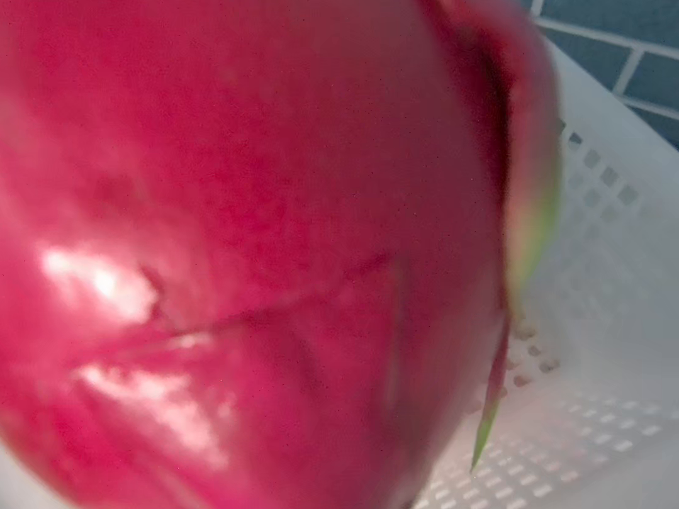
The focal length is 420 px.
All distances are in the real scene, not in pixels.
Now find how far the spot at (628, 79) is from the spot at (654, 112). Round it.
3 centimeters.
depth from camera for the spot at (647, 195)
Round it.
21 centimeters.
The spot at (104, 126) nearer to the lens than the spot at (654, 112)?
Yes.
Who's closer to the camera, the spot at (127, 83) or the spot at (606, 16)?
The spot at (127, 83).
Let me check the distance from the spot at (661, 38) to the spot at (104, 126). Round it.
33 centimeters.
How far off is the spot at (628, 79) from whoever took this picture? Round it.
30 centimeters.
